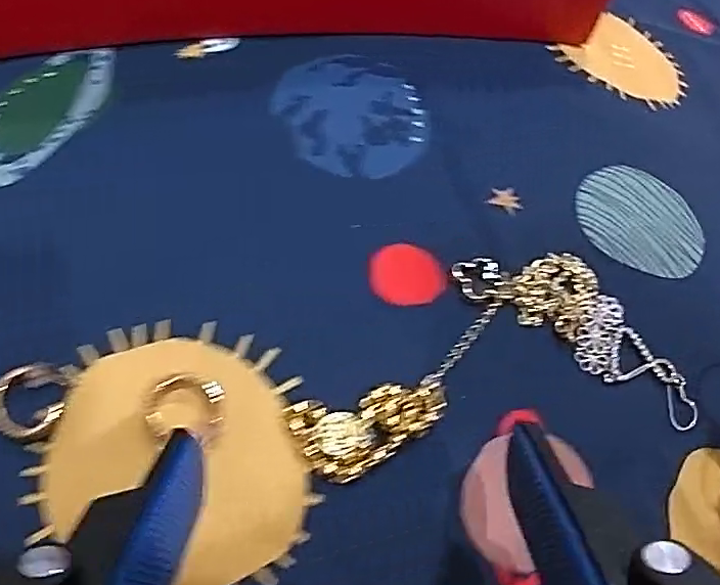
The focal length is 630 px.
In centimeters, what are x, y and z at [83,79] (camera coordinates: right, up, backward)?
(-9.3, 7.1, -18.9)

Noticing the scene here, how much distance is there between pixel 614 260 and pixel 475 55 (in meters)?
0.096

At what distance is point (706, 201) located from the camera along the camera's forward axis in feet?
0.671

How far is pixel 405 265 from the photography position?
17.0cm

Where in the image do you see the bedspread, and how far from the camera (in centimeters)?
[351,139], 19.0 centimeters

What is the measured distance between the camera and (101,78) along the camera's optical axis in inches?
7.47

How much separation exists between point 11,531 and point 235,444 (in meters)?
0.056

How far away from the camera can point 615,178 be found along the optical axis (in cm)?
20.3

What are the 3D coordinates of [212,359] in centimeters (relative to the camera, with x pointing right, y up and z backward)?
(-3.5, -1.6, -14.6)

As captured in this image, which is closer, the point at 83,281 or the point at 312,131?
the point at 83,281

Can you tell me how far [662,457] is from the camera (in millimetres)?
150

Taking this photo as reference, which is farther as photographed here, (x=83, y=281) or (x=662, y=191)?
(x=662, y=191)

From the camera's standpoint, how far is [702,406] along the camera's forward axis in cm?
15.9

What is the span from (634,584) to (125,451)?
10.6 centimetres

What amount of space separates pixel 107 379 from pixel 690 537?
0.151 meters

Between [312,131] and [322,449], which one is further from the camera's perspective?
[312,131]

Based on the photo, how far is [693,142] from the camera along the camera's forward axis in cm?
22.2

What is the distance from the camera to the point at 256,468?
0.134m
